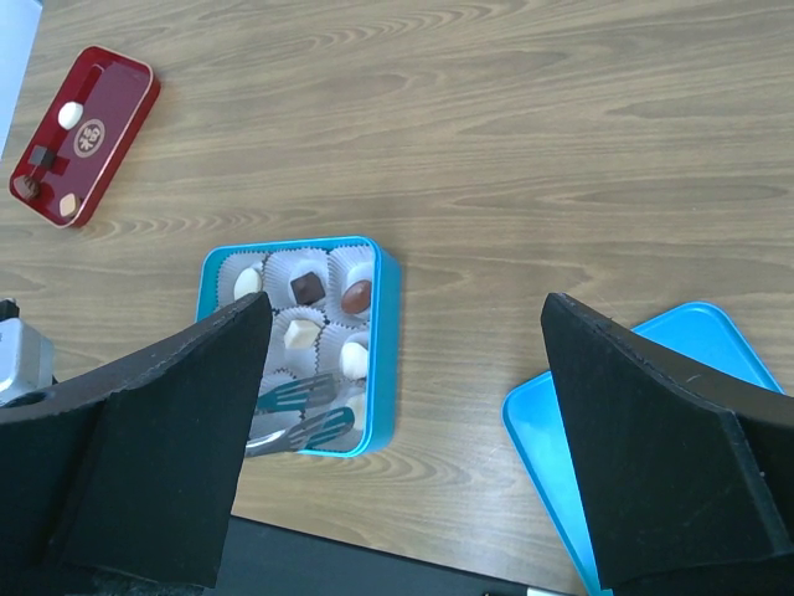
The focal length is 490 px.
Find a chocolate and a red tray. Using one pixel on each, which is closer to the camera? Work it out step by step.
Chocolate: at (356, 298), depth: about 44.9 cm
Red tray: at (117, 87), depth: about 65.9 cm
Comparison: 44.9 < 65.9
Answer: chocolate
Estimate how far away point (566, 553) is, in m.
0.367
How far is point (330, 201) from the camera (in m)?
0.504
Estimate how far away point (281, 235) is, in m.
0.516
